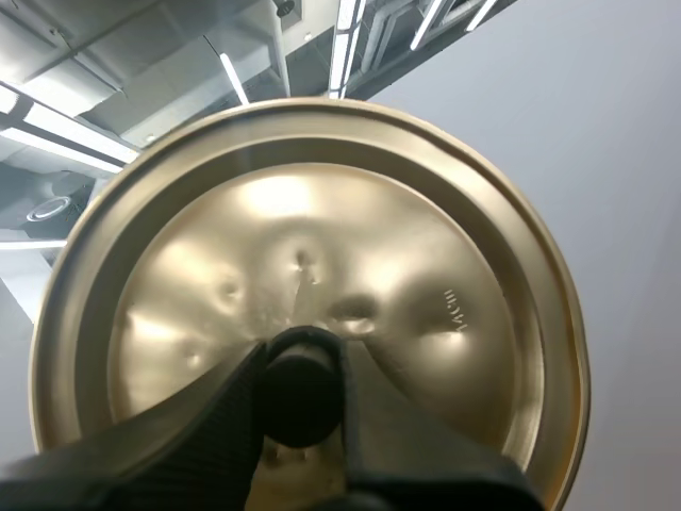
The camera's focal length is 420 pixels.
Operator: Q: distance between the surface at (206, 125) and the lid seen at (350, 214)? Reply in plain English.
Robot: About 5.7 cm apart.
Operator: Can you tell if the surface at (593, 416) is closer to the camera than the lid seen at (350, 214)? (yes/no)
Robot: no
Operator: What's the depth of the surface at (117, 97) in this frame? Reply in plain English.
Robot: About 275.6 cm.
Operator: Camera distance of the surface at (576, 230)? Reply in plain English.
Robot: Approximately 54.4 cm.
Operator: What's the distance to the surface at (313, 35) from the camera position? Reply in plain English.
Robot: Around 321.3 cm.
Operator: Length of the straight line joining the surface at (574, 445) and the surface at (422, 377)? Reply in plain English.
Robot: Roughly 5.0 cm.
Operator: i need the depth for the surface at (574, 445)
Reply in plain English.
Robot: Maybe 12.6 cm.
Operator: Let me know the depth of the surface at (422, 377). Reply in plain English.
Robot: Around 13.5 cm.
